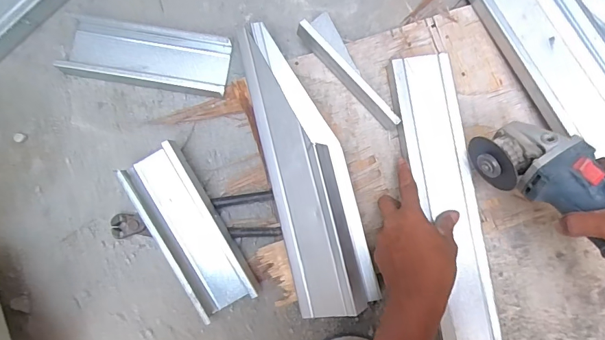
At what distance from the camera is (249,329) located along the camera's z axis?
0.500 m

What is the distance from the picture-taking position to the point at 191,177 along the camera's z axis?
47.3cm

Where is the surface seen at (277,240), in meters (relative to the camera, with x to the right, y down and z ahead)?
(-0.033, 0.094, 0.513)

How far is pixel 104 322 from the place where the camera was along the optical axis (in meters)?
0.499

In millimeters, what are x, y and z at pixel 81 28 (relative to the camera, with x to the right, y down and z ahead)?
(-297, -190, 521)

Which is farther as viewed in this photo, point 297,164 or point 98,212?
point 98,212

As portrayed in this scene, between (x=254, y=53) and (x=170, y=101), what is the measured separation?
0.444 ft

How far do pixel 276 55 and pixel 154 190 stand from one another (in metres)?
0.234

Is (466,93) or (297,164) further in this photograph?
(466,93)

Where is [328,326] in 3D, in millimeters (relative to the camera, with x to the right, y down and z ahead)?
(34, 204, 505)

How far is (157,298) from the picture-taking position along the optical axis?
50.9 centimetres

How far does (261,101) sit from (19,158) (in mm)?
331

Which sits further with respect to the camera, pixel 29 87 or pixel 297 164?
pixel 29 87

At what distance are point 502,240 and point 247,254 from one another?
1.125 ft

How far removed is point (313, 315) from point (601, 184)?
0.332m

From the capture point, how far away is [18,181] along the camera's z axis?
51.1cm

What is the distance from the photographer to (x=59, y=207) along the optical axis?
0.510 metres

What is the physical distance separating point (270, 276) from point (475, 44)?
42.1cm

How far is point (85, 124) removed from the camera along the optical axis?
1.731 ft

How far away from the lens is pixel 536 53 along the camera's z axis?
0.493 meters

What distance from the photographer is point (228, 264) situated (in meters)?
0.495
